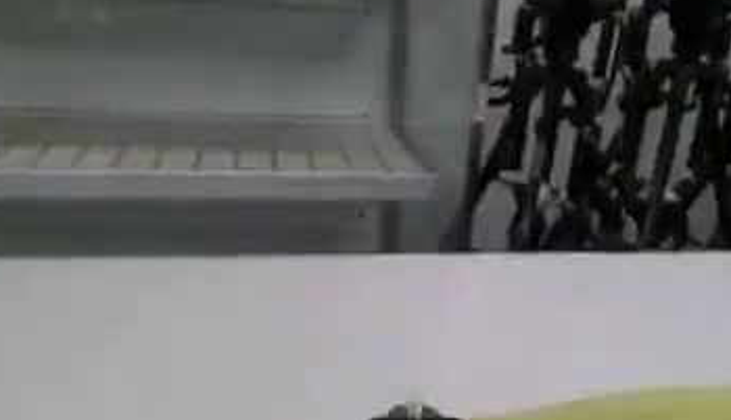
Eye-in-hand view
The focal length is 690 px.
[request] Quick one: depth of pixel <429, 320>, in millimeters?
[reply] 483 millimeters.
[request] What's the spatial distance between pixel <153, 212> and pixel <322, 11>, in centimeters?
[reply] 49.3 centimeters.
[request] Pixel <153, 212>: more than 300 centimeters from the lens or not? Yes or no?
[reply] No.
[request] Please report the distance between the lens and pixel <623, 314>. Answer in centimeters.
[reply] 51.5 centimeters.
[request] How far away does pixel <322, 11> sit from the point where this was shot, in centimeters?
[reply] 131.1 centimeters.
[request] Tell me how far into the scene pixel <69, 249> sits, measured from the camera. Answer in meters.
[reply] 1.311 meters.
